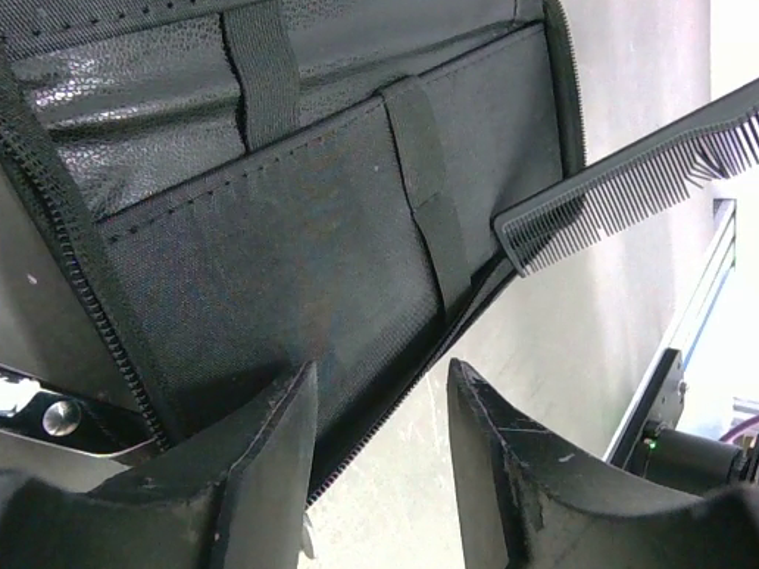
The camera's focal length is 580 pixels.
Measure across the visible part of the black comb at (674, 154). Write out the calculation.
True span ~ 2.4 cm
Edge pixels: (662, 129), (690, 185)
Apparent span = sqrt((690 - 662)**2 + (185 - 129)**2) = 63 px
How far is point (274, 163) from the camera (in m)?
0.143
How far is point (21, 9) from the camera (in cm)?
10.0
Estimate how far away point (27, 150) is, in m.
0.097
